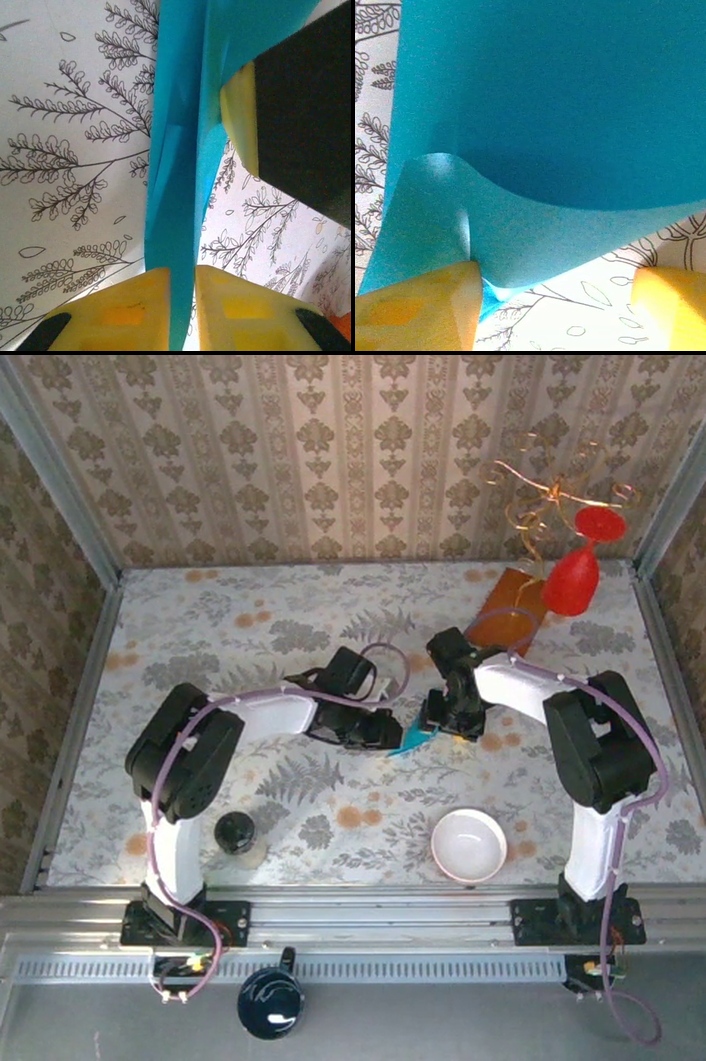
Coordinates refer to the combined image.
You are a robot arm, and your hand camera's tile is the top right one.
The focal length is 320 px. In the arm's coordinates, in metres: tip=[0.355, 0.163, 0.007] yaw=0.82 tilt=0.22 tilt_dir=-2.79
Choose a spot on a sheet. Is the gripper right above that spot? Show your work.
Sheet: pixel (608, 79)
Where the gripper would land: (564, 275)
Offset right in the image ~ 0.011 m
Offset up in the image ~ 0.057 m
Image right, in the arm's axes = (cos(yaw), sin(yaw)) = (cos(0.82), sin(0.82)) = (0.682, 0.731)
Image up, in the arm's axes = (-sin(yaw), cos(yaw)) = (-0.731, 0.682)
Move = offset right * image right + offset up * image up = 0.011 * (0.682, 0.731) + 0.057 * (-0.731, 0.682) = (-0.034, 0.047) m
Target = tip + move = (0.355, 0.163) + (-0.034, 0.047) = (0.321, 0.210) m
Distance to move = sqrt((-0.034)**2 + 0.047**2) = 0.058 m
Lined up (within 0.02 m)? 0.058 >= 0.02, so no
